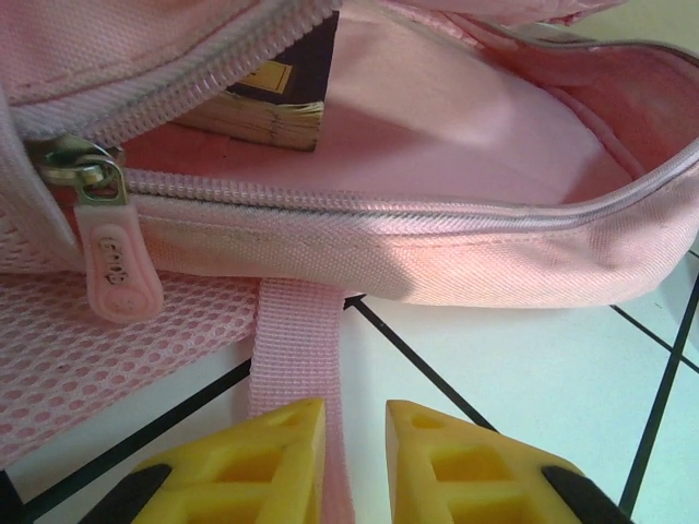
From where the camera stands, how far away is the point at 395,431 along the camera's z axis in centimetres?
7.7

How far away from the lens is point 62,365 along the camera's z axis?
0.334 ft

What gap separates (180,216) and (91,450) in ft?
0.183

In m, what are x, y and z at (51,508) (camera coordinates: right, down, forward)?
(-0.060, 0.049, 0.086)

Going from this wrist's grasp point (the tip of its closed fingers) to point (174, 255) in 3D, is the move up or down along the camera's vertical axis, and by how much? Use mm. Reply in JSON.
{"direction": "up", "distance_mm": 36}

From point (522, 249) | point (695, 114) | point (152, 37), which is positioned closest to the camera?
point (152, 37)

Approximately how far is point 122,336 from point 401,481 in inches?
3.10

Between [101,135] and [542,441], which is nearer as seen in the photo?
[101,135]

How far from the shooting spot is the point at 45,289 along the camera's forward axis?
0.366 feet

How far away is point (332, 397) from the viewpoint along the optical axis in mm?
117

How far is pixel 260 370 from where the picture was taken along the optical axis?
115 millimetres

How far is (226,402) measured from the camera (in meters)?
0.111

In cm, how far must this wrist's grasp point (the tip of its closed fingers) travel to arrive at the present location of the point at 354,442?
2.4

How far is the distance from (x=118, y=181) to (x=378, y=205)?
0.054m

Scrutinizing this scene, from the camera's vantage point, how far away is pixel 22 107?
0.233ft

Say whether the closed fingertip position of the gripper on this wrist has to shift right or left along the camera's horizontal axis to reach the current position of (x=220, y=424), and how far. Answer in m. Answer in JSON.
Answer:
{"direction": "left", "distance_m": 0.033}

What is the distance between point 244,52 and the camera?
0.076 metres

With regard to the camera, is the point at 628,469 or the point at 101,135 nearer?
the point at 101,135

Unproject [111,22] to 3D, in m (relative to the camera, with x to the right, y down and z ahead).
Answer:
(-0.041, -0.042, 0.074)

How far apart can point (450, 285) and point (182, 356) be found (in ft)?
0.245

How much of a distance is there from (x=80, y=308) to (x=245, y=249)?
0.162ft

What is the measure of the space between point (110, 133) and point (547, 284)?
0.391ft

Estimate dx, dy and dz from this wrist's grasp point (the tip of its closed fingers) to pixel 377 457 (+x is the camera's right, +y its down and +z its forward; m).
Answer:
(0.006, 0.017, 0.019)

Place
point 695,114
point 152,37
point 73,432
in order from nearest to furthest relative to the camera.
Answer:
point 152,37 → point 73,432 → point 695,114

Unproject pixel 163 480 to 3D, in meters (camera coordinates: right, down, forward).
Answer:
(-0.026, 0.031, 0.061)

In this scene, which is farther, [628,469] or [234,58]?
[628,469]

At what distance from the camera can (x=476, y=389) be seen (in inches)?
5.41
